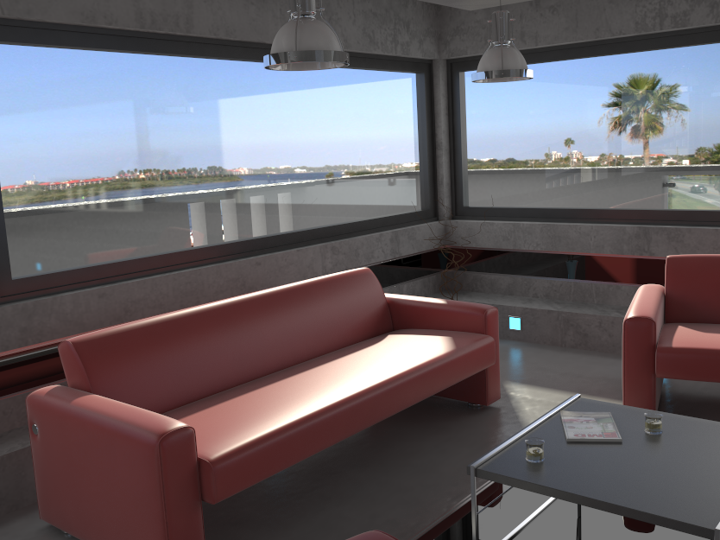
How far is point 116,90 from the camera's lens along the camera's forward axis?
4.67 metres

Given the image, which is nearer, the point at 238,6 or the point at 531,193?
the point at 238,6

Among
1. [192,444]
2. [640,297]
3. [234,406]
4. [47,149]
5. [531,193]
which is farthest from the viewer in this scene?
[531,193]

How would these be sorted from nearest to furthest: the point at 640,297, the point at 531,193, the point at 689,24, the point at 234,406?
the point at 234,406, the point at 640,297, the point at 689,24, the point at 531,193

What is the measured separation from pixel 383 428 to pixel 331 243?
1.83 m

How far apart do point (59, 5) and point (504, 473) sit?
336 centimetres

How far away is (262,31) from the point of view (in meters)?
5.34

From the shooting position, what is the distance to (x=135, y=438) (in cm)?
302

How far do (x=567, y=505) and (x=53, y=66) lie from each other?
3602mm

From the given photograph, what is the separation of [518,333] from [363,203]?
173 cm

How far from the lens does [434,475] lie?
398 cm

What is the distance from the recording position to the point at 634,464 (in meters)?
2.99

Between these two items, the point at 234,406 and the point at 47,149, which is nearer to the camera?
the point at 234,406

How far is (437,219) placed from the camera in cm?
727

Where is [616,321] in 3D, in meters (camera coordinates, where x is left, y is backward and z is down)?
(-2.00, -5.91, 0.40)

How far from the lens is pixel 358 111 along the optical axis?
6.41 meters

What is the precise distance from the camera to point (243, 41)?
529 centimetres

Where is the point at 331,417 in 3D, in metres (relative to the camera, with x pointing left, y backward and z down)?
(0.13, -3.57, 0.68)

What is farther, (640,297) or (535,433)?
(640,297)

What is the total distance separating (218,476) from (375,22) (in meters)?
4.34

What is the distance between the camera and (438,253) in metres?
7.20

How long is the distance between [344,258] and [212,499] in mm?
3272

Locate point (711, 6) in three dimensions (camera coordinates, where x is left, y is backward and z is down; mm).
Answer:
(-2555, -5469, -1912)
